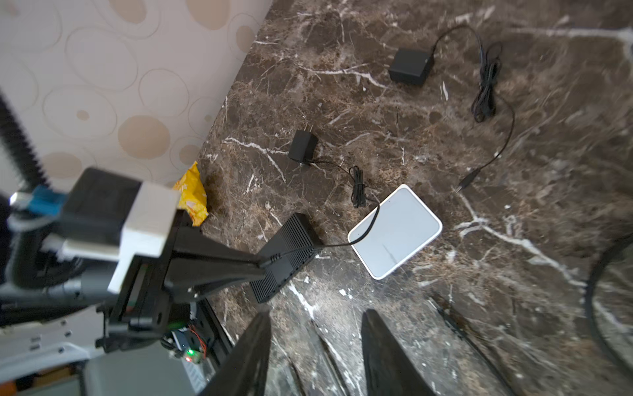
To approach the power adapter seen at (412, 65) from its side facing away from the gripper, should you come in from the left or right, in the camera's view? right
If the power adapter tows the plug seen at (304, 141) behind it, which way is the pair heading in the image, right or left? right
